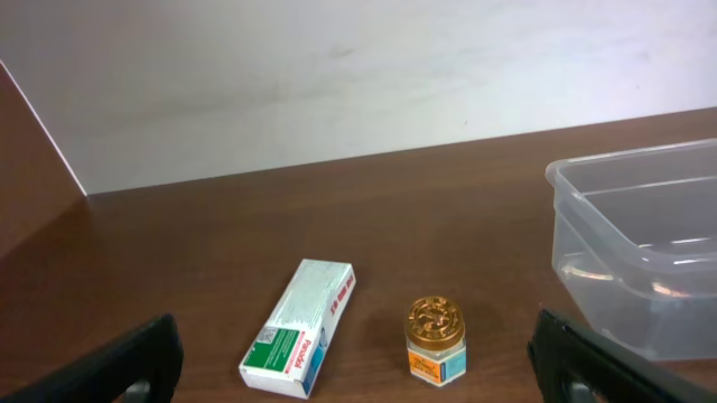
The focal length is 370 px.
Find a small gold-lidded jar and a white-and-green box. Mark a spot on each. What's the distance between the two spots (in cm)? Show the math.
Small gold-lidded jar: pixel (436, 335), depth ≈ 23.1 cm
White-and-green box: pixel (299, 343), depth ≈ 26.4 cm
Difference across the image ≈ 9.4 cm
Depth difference = 26.4 − 23.1 = 3.3 cm
Total distance = √(difference across the image² + depth difference²) = √(9.4² + 3.3²) = 10.0 cm
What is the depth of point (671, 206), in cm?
31.1
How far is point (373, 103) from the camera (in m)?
0.585
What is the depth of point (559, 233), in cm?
28.9
